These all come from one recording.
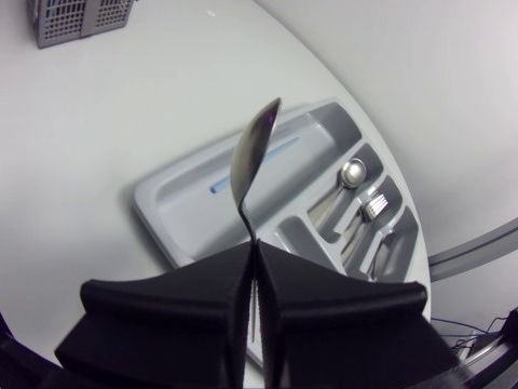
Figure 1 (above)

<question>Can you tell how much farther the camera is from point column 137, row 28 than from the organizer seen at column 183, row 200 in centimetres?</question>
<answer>5.6</answer>
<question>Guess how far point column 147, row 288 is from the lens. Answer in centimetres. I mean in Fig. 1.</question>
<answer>5.2</answer>
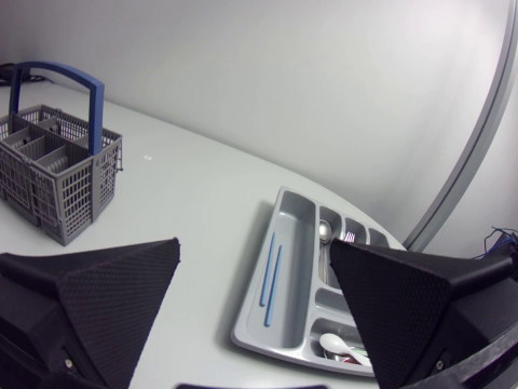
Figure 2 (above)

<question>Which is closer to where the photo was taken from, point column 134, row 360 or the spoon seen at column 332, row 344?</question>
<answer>point column 134, row 360</answer>
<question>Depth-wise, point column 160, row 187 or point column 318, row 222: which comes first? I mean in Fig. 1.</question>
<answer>point column 160, row 187</answer>
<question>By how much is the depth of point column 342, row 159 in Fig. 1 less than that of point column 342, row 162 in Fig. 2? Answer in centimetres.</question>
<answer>48.3</answer>
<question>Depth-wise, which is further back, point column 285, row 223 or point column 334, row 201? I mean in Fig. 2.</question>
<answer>point column 334, row 201</answer>
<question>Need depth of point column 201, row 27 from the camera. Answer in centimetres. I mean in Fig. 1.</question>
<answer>36.3</answer>
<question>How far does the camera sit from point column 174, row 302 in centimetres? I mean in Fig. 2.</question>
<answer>27.2</answer>
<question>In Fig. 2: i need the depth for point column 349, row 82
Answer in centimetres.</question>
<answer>66.2</answer>
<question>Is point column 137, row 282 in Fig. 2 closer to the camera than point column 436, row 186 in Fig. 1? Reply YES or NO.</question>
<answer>YES.</answer>
